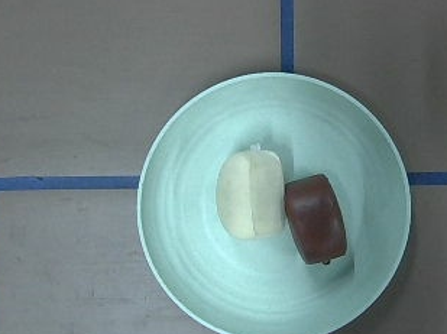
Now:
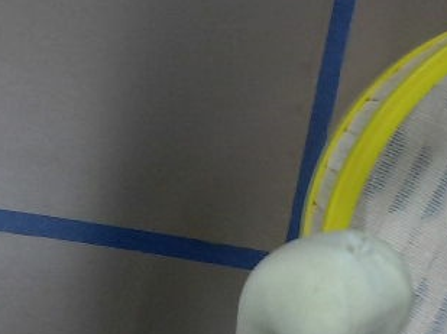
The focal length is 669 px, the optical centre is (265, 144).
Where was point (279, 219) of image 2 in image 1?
out of view
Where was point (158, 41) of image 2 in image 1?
out of view
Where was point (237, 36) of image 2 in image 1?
out of view
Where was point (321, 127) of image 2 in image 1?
out of view
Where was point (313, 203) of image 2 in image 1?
out of view
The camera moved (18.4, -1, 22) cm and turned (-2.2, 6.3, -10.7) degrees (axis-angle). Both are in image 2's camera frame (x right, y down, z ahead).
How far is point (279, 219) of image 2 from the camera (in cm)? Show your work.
Same point in image 1: out of view, so can't triangulate
Estimated depth ~ 31.1 cm
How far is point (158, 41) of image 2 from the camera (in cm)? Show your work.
Same point in image 1: out of view, so can't triangulate
Estimated depth ~ 30.0 cm
